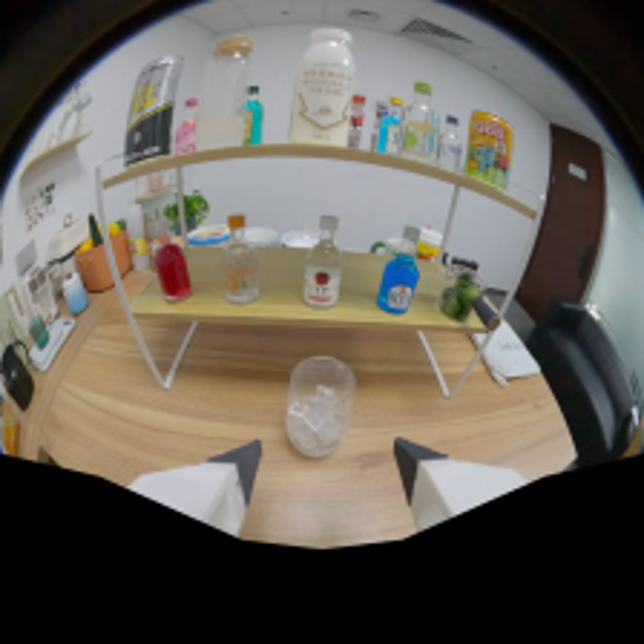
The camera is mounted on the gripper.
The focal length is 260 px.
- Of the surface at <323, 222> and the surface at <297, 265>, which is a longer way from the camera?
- The surface at <297, 265>.
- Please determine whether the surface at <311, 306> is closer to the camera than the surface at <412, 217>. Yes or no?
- Yes.
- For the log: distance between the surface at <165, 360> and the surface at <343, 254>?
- 36.9cm.
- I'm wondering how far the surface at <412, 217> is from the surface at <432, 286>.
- 187.9cm.
